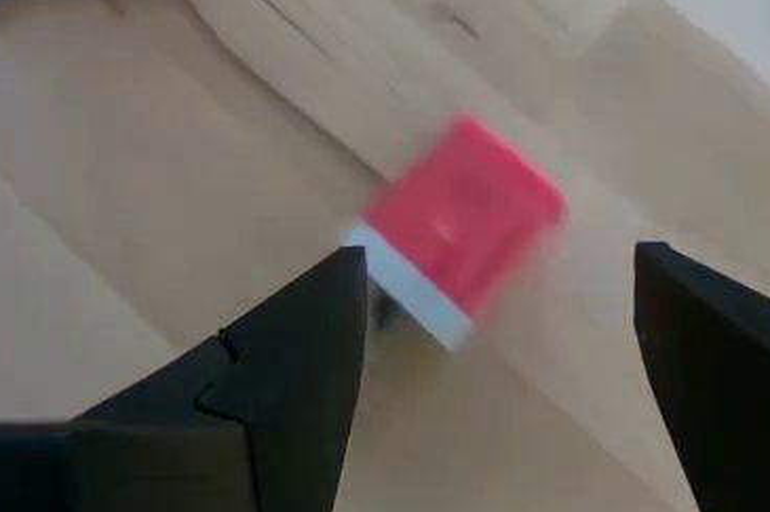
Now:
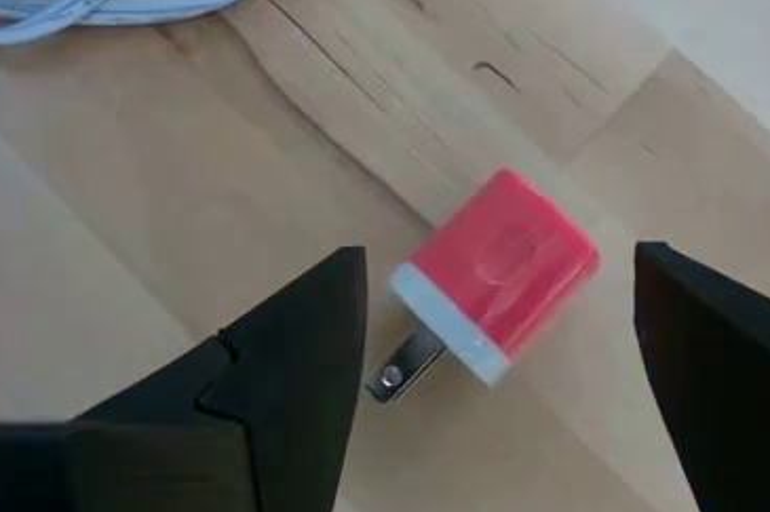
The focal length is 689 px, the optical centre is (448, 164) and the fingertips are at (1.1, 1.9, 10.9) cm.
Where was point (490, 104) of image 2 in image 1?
[447, 50]
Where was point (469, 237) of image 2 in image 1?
[428, 193]
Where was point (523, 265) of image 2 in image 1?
[488, 223]
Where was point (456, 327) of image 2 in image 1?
[416, 291]
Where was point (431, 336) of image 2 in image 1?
[389, 300]
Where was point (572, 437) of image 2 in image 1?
[544, 401]
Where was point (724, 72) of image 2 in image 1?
[702, 11]
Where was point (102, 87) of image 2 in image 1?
[34, 51]
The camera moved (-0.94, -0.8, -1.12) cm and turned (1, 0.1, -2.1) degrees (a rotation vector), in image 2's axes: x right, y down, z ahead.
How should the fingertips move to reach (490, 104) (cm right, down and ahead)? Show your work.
Match in image 1: (447, 50)
Lens distortion: small
Corrected for the turn = (447, 50) rotated by (-1, -0.1, 2.1) degrees = (450, 62)
Parallax in y = 62 - 104 = -42 px
Pixels from centre = 62 - 164 = -102 px
Depth = (focal length * move down - pixels from centre * move ahead) / parallax = (689 * (-0.8) - (-102) * (-1.12)) / (-42) = (-551.2 - 114.24) / (-42) = -665.44 / (-42) = 15.8 cm
Right of the camera = (x - centre x) * depth / focal length = (490 - 448) * 15.8 / 689 = 1.0 cm
Down from the camera = (y - centre y) * depth / focal length = (104 - 164) * 15.8 / 689 = -1.4 cm
Offset = (right, down, depth) - fingertips = (1.0, -1.4, 15.8) - (1.1, 1.9, 10.9) = (-0.1, -3.3, 4.9) cm
Between the fingers? no
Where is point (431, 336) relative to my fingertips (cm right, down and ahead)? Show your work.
Match in image 1: (389, 300)
Lens distortion: small
Corrected for the turn = (389, 300) rotated by (-1, -0.1, 2.1) degrees = (382, 310)
Parallax in x = 382 - 431 = -49 px
Pixels from centre = 382 - 448 = -66 px
Depth = (focal length * move right - pixels from centre * move ahead) / parallax = (689 * (-0.94) - (-66) * (-1.12)) / (-49) = (-647.66 - 73.92) / (-49) = -721.58 / (-49) = 14.7 cm
Right of the camera = (x - centre x) * depth / focal length = (431 - 448) * 14.7 / 689 = -0.4 cm
Down from the camera = (y - centre y) * depth / focal length = (336 - 164) * 14.7 / 689 = 3.7 cm
Offset = (right, down, depth) - fingertips = (-0.4, 3.7, 14.7) - (1.1, 1.9, 10.9) = (-1.5, 1.8, 3.8) cm
Between the fingers? no
